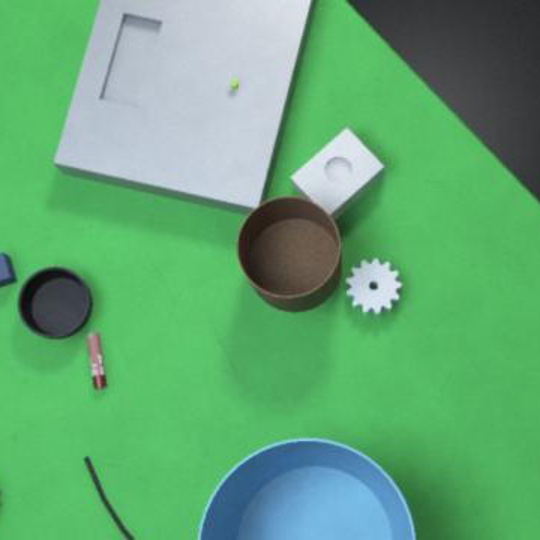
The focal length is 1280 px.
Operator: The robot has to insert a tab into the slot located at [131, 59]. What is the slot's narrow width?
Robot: 3.3 cm
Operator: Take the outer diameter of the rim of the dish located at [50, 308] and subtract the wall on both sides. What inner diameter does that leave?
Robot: 5.3 cm
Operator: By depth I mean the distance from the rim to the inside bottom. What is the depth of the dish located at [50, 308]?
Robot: 2.3 cm
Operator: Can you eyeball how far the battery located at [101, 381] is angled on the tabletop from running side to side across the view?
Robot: 80°
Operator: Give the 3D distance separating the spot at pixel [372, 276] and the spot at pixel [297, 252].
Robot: 6.5 cm
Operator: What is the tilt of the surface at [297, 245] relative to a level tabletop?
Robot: 0°
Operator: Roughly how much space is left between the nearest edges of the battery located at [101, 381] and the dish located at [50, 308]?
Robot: 0.6 cm
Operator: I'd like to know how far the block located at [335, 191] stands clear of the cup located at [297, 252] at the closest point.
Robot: 0.5 cm
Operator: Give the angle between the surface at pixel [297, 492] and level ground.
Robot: 0°
